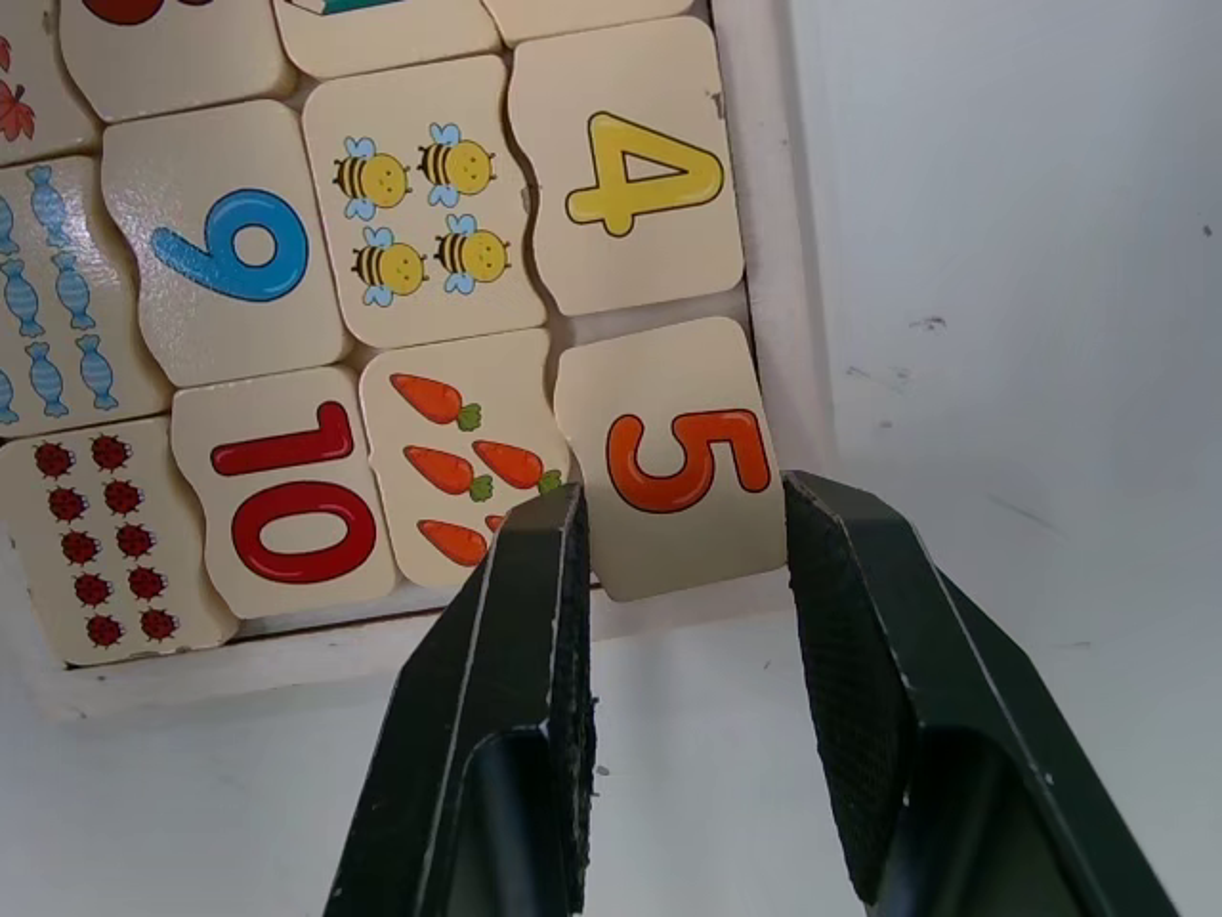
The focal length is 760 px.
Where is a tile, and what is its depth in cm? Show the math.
Pixel: (659, 409)
Opposite edges: (641, 334), (700, 584)
Apparent size = sqrt((700 - 641)^2 + (584 - 334)^2) = 257 px
True size ≈ 3.5 cm
Distance = focal length * true size / apparent size = 760 * 3.5 / 257 = 10.4 cm
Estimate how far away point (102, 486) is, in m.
0.11
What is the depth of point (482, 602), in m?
0.07
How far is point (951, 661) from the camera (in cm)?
6.4
